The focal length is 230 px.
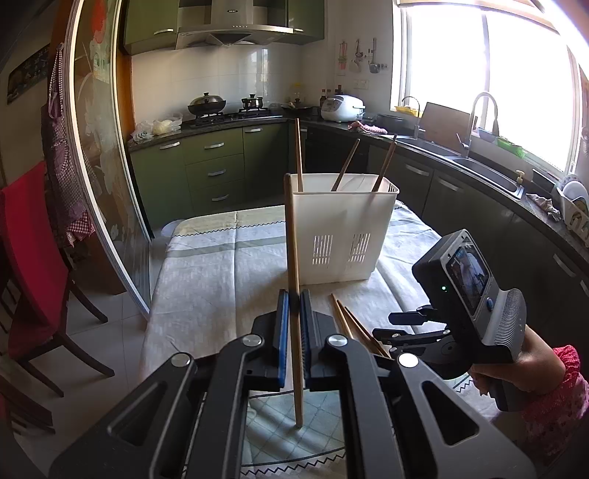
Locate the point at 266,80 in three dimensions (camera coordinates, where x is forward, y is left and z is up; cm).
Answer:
(187.6, 26.9, 163.8)

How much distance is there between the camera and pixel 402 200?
1.03 m

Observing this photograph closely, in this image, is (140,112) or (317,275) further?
(140,112)

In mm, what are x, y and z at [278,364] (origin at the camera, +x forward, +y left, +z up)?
(73, 5, -44)

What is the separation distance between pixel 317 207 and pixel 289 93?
236.5 cm

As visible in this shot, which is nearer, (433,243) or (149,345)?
(149,345)

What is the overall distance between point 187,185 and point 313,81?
5.228ft

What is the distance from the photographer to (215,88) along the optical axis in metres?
1.69

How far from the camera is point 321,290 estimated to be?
0.34 meters

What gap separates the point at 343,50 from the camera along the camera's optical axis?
148.1cm

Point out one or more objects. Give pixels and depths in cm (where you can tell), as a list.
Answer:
- sink (479, 166): 88.1 cm
- wooden chopstick (292, 240)
- red chair (33, 265)
- white slotted utensil holder (342, 236): 29.7 cm

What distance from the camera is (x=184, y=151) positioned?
4.711 ft

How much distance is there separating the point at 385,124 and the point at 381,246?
1.42 meters

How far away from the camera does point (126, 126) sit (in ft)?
4.15

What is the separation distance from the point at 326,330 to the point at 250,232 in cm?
39.7

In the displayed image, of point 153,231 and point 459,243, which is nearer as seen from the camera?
point 459,243

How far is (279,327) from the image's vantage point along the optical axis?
0.09 m

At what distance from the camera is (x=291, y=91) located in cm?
204.5
